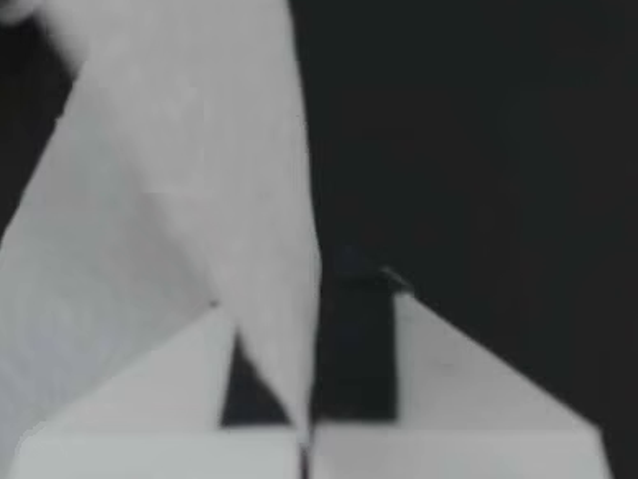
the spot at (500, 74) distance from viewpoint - 0.298 meters
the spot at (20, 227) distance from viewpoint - 0.278 meters
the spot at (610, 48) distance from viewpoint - 0.302 meters
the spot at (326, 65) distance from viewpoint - 0.300 meters
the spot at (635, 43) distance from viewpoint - 0.302 meters
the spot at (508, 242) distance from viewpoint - 0.274 meters
